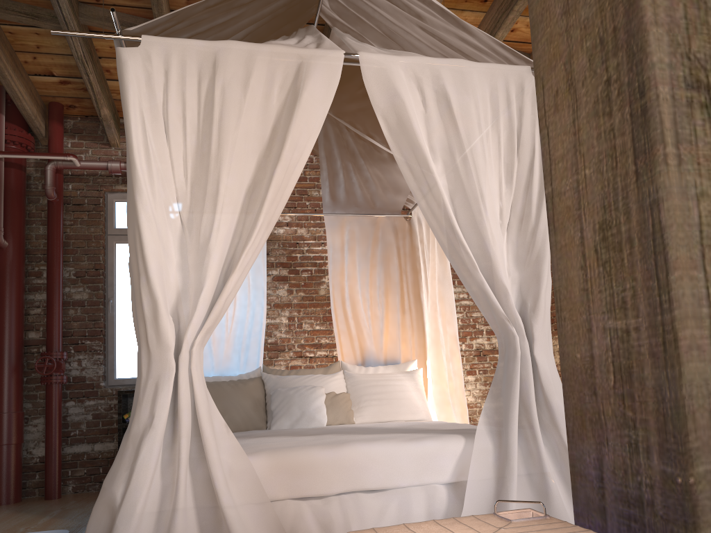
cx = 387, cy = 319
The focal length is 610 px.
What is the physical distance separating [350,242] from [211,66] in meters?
2.44

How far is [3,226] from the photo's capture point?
5051 millimetres

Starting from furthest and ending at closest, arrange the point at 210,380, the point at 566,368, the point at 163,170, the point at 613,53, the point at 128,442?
the point at 210,380 → the point at 163,170 → the point at 128,442 → the point at 566,368 → the point at 613,53

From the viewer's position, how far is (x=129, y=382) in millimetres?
5489

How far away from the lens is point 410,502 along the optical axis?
2438 millimetres

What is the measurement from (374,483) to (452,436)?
40 cm

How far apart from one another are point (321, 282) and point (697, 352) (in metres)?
5.33

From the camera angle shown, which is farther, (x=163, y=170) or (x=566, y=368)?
(x=163, y=170)

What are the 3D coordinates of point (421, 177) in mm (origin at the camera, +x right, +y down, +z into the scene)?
(146, -590, 2541)

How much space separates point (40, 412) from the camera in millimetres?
5219

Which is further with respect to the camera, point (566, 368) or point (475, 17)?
point (475, 17)

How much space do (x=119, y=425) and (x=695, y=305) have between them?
5.13 m

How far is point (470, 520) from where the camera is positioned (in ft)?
3.09

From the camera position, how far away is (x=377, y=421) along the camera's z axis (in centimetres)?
424

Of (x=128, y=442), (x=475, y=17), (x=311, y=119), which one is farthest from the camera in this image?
(x=475, y=17)

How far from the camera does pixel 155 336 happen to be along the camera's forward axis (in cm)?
219

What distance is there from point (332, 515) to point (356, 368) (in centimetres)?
227

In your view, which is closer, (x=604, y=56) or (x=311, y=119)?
(x=604, y=56)

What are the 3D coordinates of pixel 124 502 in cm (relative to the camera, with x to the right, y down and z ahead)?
(-87, 61, 205)

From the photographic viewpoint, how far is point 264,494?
7.37ft

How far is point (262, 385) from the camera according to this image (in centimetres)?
429

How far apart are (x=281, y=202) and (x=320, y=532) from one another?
1291mm

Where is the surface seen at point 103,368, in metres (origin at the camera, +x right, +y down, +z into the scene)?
(-2.49, 0.44, 5.40)
